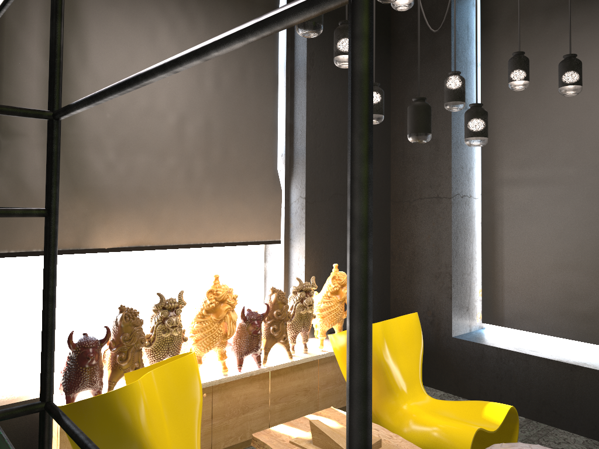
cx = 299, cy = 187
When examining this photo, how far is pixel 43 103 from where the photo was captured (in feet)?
10.6

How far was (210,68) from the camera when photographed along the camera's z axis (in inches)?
158

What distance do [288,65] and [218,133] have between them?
956mm

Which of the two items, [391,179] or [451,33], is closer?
[451,33]

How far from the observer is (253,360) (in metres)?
3.65

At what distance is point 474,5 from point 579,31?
3.34ft

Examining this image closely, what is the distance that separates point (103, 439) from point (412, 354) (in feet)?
6.82

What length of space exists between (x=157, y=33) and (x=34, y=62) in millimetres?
876

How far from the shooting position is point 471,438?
8.98ft

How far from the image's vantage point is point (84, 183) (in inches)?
132

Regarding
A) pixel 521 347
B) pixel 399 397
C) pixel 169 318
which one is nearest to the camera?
pixel 169 318

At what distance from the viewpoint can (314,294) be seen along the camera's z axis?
4.15m

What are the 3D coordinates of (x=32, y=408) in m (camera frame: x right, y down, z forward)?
(-0.30, 0.25, 0.58)

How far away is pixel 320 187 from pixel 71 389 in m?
2.45

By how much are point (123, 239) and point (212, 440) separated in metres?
1.42

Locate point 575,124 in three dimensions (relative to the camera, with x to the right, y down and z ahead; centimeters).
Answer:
(223, -50, 418)

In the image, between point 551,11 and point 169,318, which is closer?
point 169,318

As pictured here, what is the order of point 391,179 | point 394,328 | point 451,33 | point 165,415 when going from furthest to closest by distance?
point 391,179
point 451,33
point 394,328
point 165,415

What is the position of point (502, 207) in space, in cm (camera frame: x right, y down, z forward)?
(181, 19, 463)

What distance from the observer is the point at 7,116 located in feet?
10.2

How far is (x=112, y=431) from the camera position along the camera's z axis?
2.05m

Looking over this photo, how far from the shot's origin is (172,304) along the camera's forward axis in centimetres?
304

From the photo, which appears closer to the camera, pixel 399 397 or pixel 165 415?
pixel 165 415
